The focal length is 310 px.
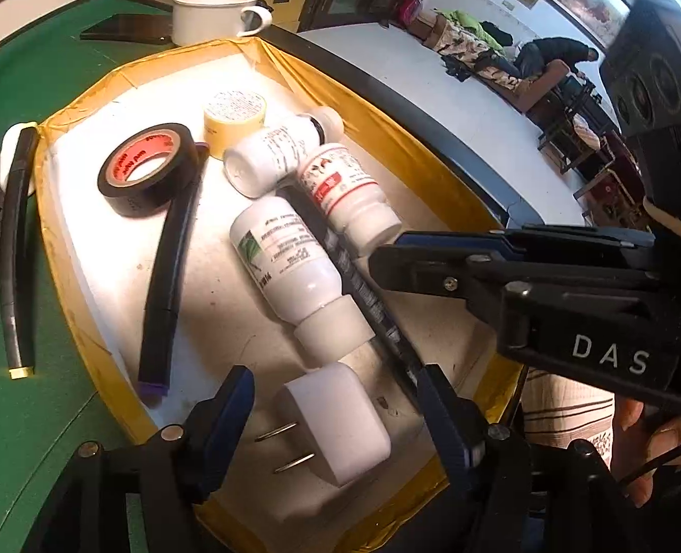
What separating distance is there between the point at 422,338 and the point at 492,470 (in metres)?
0.119

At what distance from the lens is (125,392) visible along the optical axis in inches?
4.31

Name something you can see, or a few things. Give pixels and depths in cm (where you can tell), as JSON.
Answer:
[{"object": "yellow-edged white tray", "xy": [76, 239], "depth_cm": 13.6}, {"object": "white plug adapter", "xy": [335, 422], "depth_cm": 11.5}, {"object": "yellow tape roll", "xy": [236, 118], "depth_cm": 17.3}, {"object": "white mug", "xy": [213, 11]}, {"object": "black tape roll", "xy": [147, 168]}, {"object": "black pen", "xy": [376, 305], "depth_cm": 15.5}]

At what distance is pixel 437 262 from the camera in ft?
0.424

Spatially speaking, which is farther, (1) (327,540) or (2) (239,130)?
(2) (239,130)

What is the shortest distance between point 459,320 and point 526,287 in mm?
122

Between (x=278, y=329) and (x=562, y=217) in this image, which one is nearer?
(x=278, y=329)

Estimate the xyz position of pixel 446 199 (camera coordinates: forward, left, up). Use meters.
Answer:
(0.208, -0.074, 0.054)

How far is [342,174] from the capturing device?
17.4 centimetres

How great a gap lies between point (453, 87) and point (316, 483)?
3.034 metres

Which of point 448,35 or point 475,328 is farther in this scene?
point 448,35

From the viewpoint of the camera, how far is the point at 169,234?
6.07 inches

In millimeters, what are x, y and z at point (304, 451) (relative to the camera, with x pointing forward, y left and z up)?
(134, 17, -84)

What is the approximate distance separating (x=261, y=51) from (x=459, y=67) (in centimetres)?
328.0

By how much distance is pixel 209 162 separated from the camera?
0.187 m

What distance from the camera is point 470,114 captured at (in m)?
2.162

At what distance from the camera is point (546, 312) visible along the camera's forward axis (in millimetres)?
67

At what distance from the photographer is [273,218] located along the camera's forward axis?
0.497 ft
